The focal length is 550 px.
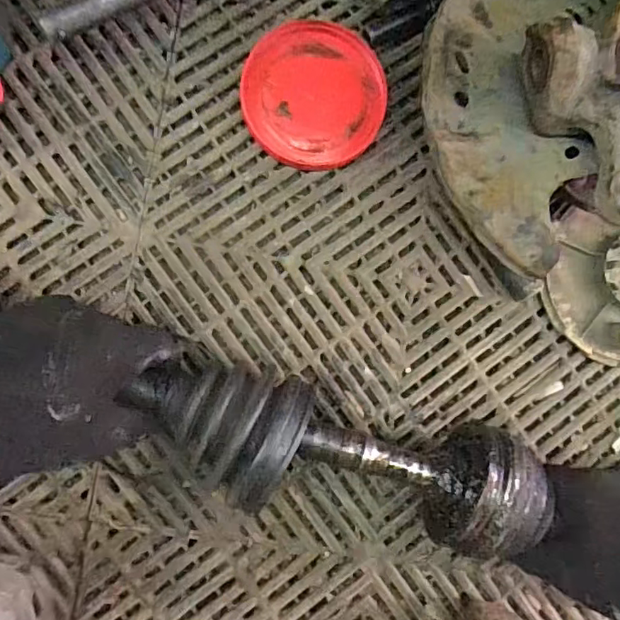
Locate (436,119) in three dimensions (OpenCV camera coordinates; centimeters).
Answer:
(7.3, -11.0, 32.0)

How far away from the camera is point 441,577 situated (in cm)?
40.4

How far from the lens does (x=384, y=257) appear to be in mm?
406

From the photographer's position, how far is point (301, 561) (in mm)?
395

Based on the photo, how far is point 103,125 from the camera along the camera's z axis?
0.38 meters

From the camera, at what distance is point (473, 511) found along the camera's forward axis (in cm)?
32.8

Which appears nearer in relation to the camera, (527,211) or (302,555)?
(527,211)

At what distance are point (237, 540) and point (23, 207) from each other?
0.895 feet

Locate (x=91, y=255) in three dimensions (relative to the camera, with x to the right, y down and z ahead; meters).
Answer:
(-0.151, -0.038, 0.383)

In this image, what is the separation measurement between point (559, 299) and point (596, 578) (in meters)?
0.19

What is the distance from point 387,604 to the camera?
1.306 ft

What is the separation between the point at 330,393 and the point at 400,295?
89 mm

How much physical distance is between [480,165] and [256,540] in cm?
29.1

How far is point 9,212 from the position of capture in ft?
1.23

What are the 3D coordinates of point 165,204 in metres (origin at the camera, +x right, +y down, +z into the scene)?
(-0.102, -0.074, 0.390)

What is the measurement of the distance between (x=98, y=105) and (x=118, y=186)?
57mm

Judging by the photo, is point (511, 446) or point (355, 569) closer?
point (511, 446)

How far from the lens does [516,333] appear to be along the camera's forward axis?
1.365 feet

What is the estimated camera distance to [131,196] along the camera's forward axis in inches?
15.19

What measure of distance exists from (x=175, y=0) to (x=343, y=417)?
31.8 cm

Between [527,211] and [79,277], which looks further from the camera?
[79,277]
